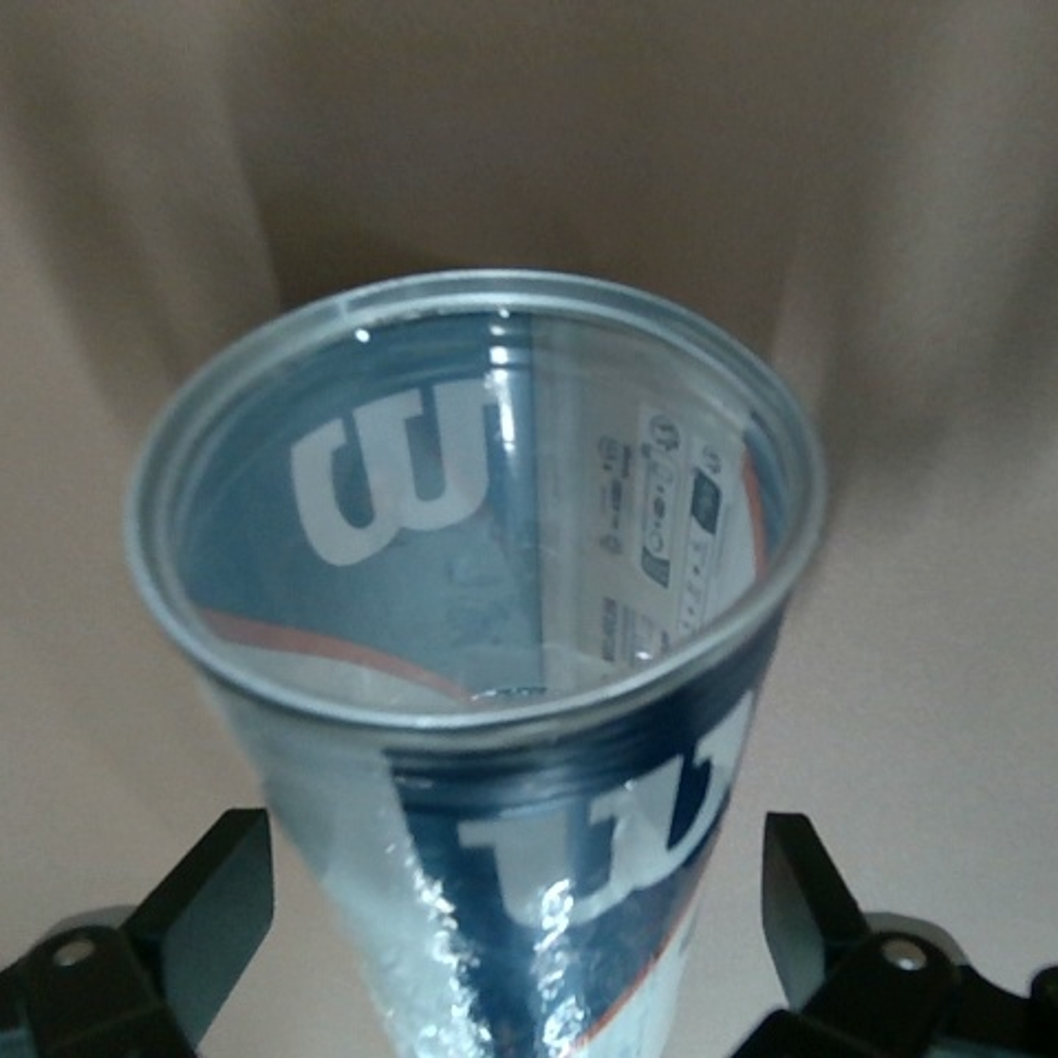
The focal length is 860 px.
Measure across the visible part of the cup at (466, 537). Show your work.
Real span ≈ 9.4 cm
Opposite edges: (348, 930), (546, 273)
Span in the image = √((546 − 348)² + (930 − 273)²) = 686 px
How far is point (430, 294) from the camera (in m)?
0.12
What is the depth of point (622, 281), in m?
0.12
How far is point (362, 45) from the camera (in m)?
0.10
